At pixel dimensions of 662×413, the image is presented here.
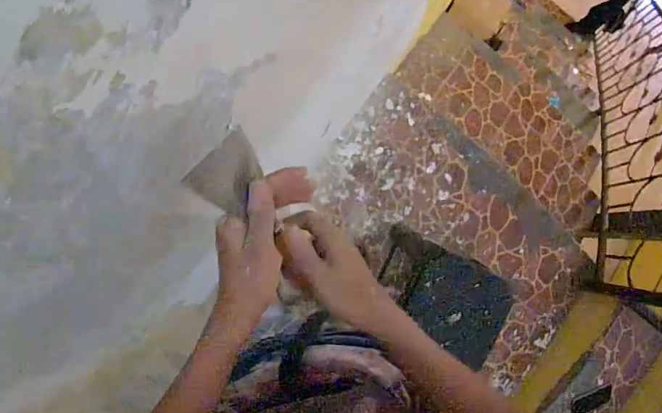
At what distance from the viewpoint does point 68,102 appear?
0.20 meters

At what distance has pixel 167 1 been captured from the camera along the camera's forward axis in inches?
8.75

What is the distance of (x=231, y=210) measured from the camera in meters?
0.35

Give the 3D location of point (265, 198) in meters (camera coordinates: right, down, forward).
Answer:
(-0.053, -0.007, 0.358)

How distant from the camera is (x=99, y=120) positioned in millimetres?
245

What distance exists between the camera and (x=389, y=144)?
1.45 m

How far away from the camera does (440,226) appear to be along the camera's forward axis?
143.9 cm

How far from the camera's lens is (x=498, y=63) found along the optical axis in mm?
1993

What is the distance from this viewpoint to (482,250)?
142.5 centimetres

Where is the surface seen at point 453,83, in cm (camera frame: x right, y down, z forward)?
(50.6, -47.1, 169.1)

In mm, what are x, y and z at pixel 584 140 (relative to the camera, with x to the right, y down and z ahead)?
(1305, -289, 1968)

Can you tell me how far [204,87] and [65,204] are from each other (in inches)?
5.94

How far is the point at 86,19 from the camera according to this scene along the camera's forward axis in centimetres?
17.3
